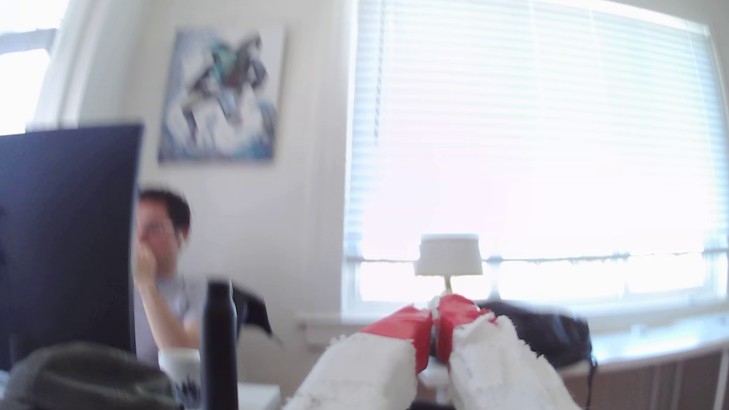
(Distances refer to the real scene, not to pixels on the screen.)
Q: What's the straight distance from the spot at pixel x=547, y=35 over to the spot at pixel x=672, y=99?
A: approximately 0.39 m
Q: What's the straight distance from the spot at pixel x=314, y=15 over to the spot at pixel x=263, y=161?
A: approximately 0.37 m
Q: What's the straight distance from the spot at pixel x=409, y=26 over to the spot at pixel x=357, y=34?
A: approximately 0.13 m
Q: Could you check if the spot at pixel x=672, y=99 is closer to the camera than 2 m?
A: yes
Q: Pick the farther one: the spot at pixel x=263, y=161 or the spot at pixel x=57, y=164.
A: the spot at pixel x=263, y=161
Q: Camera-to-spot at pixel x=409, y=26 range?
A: approximately 1.25 m
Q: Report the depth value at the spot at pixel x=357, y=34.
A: approximately 1.24 m
